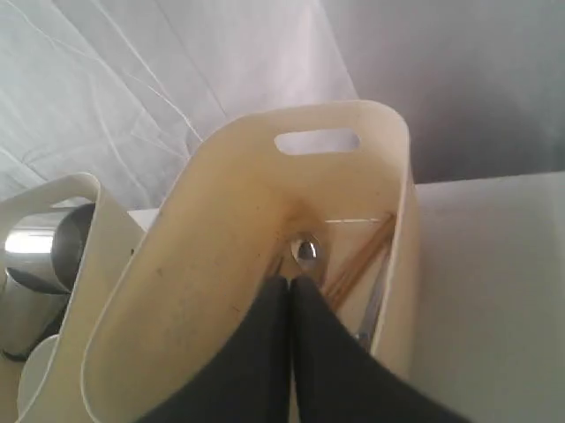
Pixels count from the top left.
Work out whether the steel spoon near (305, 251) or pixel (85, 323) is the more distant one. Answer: steel spoon near (305, 251)
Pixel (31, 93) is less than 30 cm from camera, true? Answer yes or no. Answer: no
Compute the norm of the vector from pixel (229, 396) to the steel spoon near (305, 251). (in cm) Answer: 37.0
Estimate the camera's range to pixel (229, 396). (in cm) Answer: 6.5
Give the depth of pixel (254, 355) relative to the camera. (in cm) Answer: 7.8
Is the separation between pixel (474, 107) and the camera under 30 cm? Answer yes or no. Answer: no
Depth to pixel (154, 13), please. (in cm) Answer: 42.2
